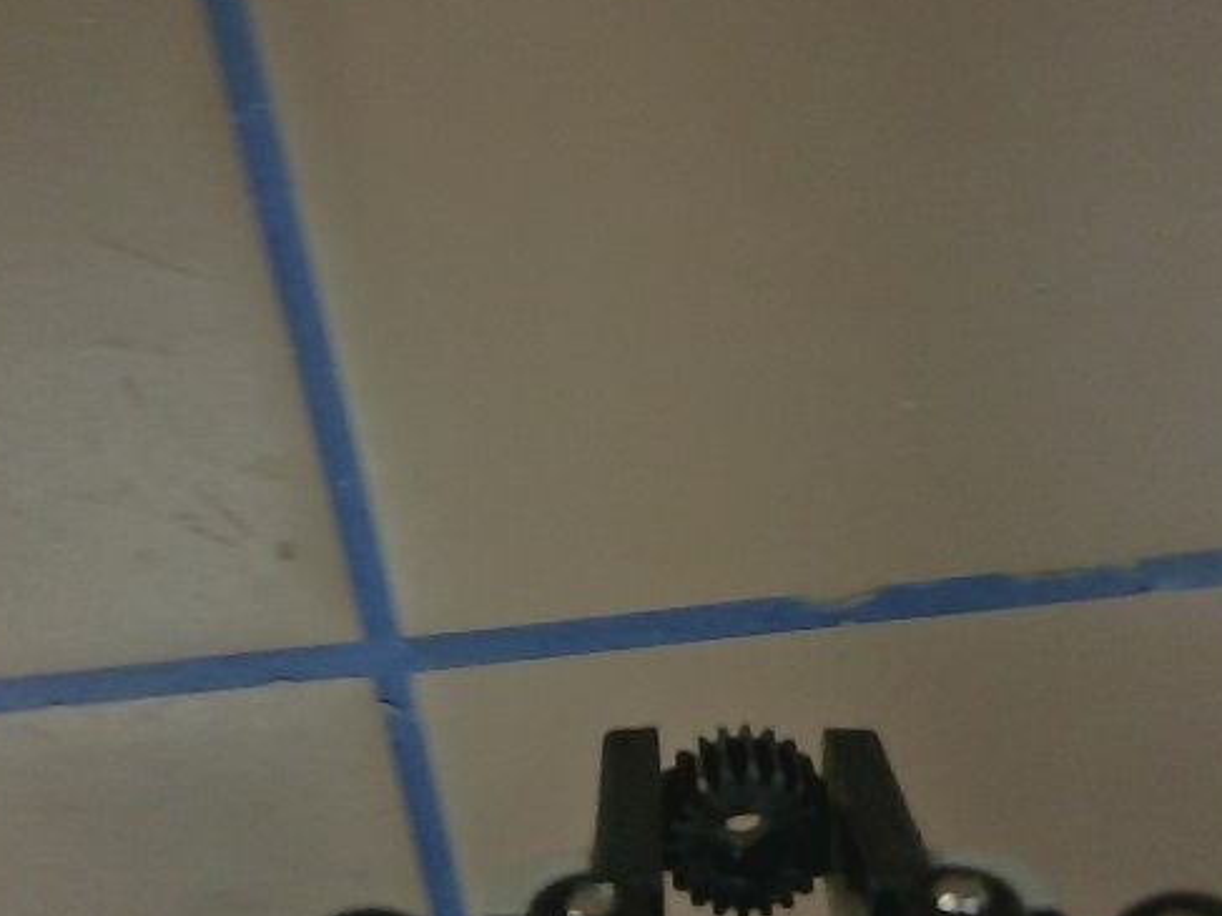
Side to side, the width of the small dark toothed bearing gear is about 1.8 cm.
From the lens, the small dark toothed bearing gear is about 13.6 cm away.
